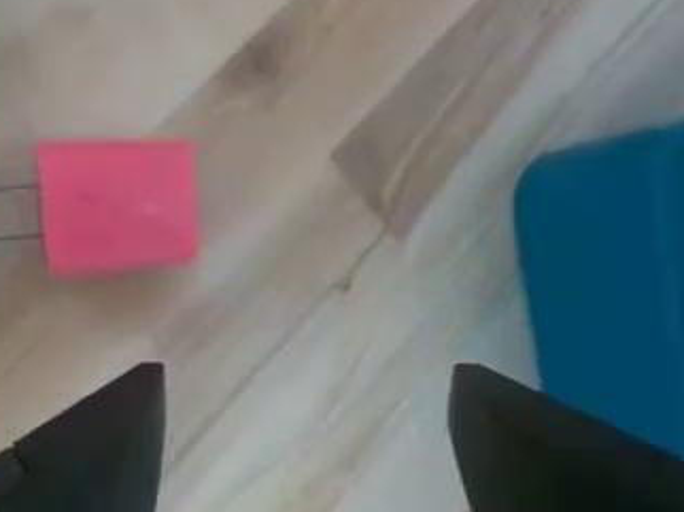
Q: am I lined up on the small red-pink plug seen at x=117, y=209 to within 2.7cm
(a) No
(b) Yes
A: (a) No
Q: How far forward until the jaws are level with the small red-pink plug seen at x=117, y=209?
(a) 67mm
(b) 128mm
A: (a) 67mm
